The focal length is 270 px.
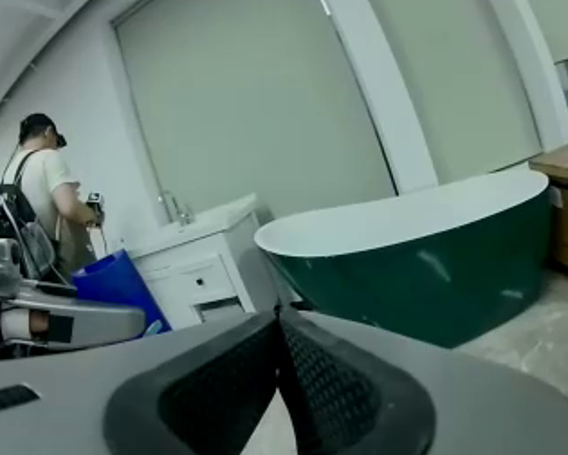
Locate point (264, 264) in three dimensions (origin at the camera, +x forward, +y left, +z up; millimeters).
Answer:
(1527, 109, -207)

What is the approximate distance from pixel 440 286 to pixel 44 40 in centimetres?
309.8

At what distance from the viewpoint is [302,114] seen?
151.1cm

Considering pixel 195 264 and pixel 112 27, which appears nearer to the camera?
pixel 195 264

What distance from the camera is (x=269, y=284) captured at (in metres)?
1.519

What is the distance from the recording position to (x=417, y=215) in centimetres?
126.6

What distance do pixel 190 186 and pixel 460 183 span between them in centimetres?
163.9

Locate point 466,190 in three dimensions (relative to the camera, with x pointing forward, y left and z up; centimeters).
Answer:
(117.6, -88.5, 15.1)

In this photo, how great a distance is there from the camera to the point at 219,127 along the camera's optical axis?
64.53 inches

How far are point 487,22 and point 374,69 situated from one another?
0.819m

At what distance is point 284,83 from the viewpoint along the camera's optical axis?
1.476 m

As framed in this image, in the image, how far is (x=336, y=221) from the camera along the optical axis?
54.37 inches

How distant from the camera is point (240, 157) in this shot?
1.668 meters

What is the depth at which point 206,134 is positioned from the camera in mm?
1671

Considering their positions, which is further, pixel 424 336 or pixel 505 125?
pixel 505 125

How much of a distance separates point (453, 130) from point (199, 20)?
1.775 m

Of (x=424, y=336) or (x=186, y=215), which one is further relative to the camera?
(x=186, y=215)

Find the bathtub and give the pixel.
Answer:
(424, 255)
